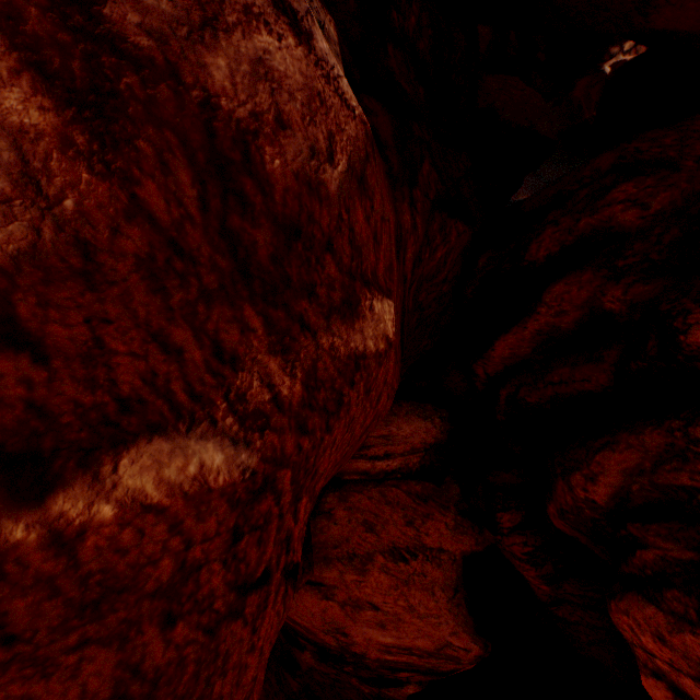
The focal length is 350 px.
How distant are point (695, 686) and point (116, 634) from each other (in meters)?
5.54

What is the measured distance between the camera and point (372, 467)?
26.9ft

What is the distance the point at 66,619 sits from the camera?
146cm

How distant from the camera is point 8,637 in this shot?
131 cm

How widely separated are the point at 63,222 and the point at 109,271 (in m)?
0.24

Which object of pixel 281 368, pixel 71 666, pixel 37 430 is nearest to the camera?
pixel 37 430

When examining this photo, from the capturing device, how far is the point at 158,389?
5.82 feet

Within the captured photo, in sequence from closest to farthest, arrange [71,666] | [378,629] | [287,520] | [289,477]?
1. [71,666]
2. [289,477]
3. [287,520]
4. [378,629]

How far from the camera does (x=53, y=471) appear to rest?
1.38 meters

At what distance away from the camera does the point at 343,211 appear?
283 centimetres

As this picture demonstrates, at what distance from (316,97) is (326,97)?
0.14 m

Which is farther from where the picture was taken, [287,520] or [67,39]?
[287,520]

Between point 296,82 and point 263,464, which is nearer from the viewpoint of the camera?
point 263,464

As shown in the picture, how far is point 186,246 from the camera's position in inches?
71.9

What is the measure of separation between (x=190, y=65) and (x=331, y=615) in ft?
30.5

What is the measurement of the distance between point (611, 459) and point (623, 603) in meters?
1.69

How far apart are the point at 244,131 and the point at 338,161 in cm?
88

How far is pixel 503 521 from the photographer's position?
7.53 meters

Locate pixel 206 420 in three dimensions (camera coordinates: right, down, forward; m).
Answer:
(-0.80, 0.39, 1.94)

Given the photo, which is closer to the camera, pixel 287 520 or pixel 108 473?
pixel 108 473

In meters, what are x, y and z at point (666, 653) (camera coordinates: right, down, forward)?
(3.45, 3.31, 3.81)

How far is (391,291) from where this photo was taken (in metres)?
3.80

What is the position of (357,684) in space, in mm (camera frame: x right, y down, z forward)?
(164, 7690, 8055)
